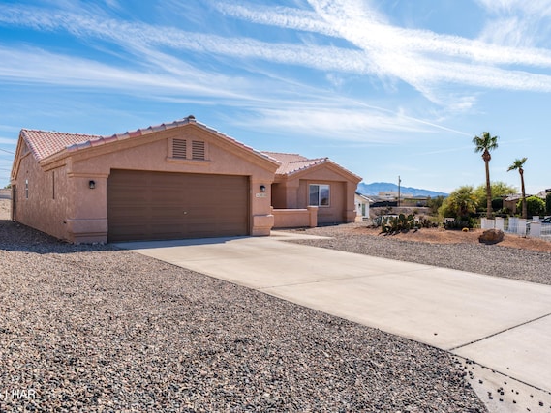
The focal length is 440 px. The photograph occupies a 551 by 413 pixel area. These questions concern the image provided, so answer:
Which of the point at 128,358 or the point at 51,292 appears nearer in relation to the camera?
the point at 128,358

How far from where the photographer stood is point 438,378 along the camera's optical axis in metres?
4.19

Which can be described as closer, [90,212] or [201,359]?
[201,359]

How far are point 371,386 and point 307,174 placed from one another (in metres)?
21.5

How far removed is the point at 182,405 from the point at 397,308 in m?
4.14

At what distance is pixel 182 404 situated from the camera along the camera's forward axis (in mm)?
3495

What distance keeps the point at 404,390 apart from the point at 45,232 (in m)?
17.8

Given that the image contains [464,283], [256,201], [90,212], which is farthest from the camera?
[256,201]

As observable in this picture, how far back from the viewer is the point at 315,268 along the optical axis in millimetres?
10225

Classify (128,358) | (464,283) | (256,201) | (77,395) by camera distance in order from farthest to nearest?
(256,201)
(464,283)
(128,358)
(77,395)

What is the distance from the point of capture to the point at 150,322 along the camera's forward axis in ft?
18.0

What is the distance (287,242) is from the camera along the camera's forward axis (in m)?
15.9

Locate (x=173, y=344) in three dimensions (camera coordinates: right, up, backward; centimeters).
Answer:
(-109, -149, -473)

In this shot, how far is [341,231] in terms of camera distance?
2062cm

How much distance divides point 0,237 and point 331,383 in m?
14.8

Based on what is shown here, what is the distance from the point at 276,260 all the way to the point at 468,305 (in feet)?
17.5

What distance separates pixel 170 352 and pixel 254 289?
131 inches

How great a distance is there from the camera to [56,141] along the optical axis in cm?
2015

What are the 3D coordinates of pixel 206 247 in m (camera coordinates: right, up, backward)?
(-2.16, -1.28, -13.84)

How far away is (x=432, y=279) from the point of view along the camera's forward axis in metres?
9.16

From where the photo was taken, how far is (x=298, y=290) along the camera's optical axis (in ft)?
25.6

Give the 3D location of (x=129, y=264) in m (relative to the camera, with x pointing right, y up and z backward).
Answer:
(-3.36, -1.33, -10.12)

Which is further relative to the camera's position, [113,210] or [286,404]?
[113,210]
